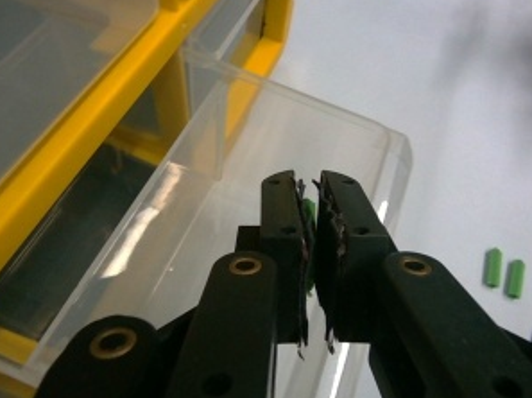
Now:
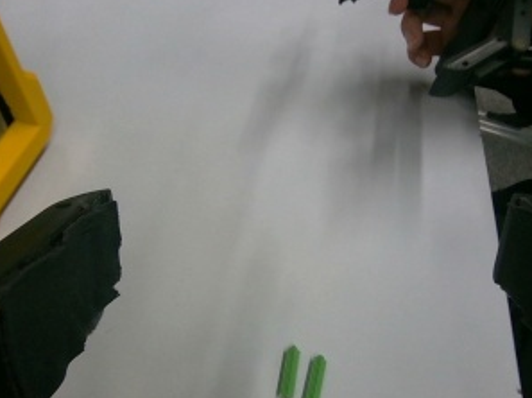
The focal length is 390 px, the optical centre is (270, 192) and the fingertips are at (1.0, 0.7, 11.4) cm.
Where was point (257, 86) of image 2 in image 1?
[440, 37]
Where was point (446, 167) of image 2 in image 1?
out of view
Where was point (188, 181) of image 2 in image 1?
[390, 107]
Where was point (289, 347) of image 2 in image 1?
[492, 248]
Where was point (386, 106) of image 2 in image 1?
out of view
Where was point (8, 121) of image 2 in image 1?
[260, 35]
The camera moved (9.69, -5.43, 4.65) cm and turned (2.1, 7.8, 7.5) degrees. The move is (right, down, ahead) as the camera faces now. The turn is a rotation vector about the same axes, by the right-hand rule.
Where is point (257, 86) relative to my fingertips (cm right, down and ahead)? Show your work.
Match in image 1: (440, 37)
Lens distortion: small
Corrected for the turn = (440, 37) rotated by (-2.1, -7.8, -7.5) degrees = (359, 43)
Shift in x = 359 - 257 = 102 px
Pixels from centre = 359 - 270 = 89 px
Depth = (focal length · move right - pixels from centre · move ahead) / shift = (390 · 9.69 - 89 · 4.65) / 102 = (3779.1 - 413.85) / 102 = 3365.25 / 102 = 33.0 cm
Right of the camera = (x - centre x) · depth / focal length = (257 - 270) · 33.0 / 390 = -1.1 cm
Down from the camera = (y - centre y) · depth / focal length = (86 - 192) · 33.0 / 390 = -9.0 cm
From the fingertips = (right, down, depth) - fingertips = (-1.1, -9.0, 33.0) - (1.0, 0.7, 11.4) = (-2.1, -9.7, 21.6) cm
Would closing now pinch that exact spot? no
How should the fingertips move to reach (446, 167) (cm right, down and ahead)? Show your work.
Match in image 1: out of view, so can't triangulate
Depth ≈ 30.4 cm
Right of the camera = (x - centre x) · depth / focal length = (446 - 270) · 30.4 / 390 = 13.7 cm
Down from the camera = (y - centre y) · depth / focal length = (167 - 192) · 30.4 / 390 = -1.9 cm
From the fingertips = (right, down, depth) - fingertips = (13.7, -1.9, 30.4) - (1.0, 0.7, 11.4) = (12.7, -2.6, 19.0) cm
Would closing now pinch that exact spot? no
